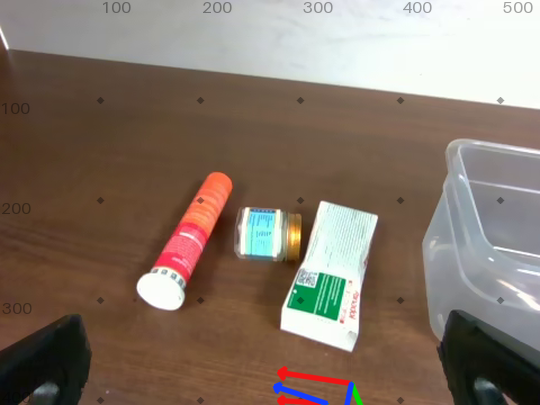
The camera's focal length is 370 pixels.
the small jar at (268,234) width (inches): 2.0
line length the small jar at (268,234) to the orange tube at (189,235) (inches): 2.4
